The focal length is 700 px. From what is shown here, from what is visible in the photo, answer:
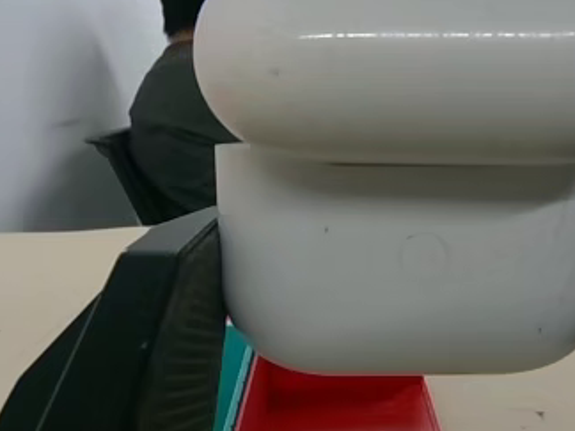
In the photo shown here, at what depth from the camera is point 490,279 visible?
83 millimetres

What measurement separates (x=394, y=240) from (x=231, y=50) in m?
0.03

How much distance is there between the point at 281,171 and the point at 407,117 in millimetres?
19

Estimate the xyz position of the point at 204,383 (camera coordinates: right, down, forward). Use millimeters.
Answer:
(-10, 20, 84)

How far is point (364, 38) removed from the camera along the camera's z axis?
73mm

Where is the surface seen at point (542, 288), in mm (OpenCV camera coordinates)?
(31, 9, 82)

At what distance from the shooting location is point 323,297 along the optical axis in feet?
0.28

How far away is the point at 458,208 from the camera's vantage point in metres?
0.08

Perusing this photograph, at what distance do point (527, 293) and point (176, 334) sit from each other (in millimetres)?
41

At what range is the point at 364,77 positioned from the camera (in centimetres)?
7.3

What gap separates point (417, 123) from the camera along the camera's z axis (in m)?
0.07

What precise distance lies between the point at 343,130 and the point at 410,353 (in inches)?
1.19

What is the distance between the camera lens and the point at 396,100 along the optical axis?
0.239ft

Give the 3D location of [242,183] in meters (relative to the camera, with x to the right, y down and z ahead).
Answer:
(-0.006, -0.004, 0.088)

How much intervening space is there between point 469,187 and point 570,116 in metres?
0.01

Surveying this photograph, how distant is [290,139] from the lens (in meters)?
0.08

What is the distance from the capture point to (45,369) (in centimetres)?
6.9

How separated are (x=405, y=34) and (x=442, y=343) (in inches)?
1.50
